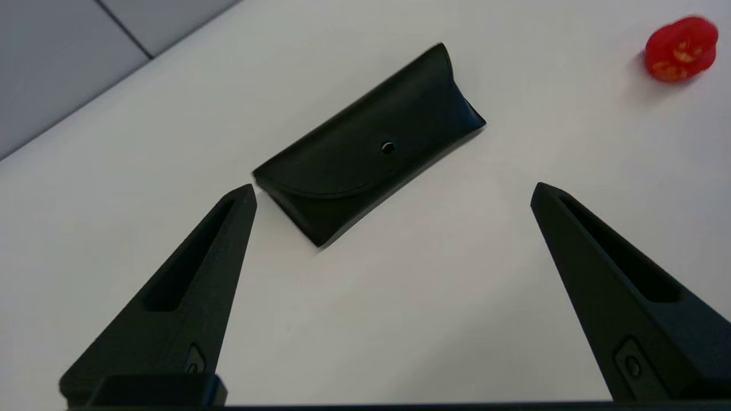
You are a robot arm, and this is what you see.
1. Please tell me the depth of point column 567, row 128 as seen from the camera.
0.294 m
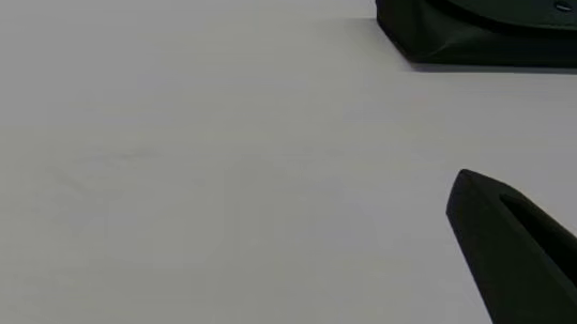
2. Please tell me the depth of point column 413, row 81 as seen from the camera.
0.422 m
